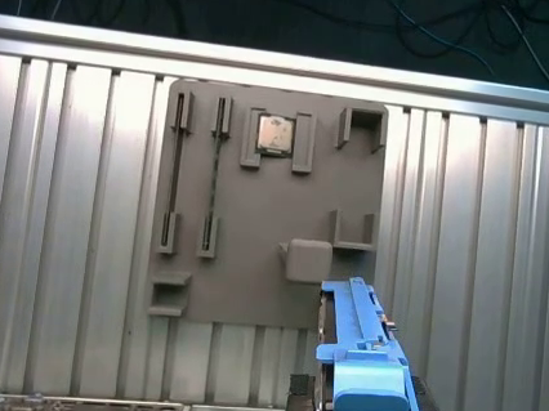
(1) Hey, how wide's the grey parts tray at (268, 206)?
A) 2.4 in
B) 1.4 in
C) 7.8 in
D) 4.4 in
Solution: C
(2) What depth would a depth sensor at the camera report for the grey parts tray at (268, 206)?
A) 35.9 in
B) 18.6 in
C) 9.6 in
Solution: B
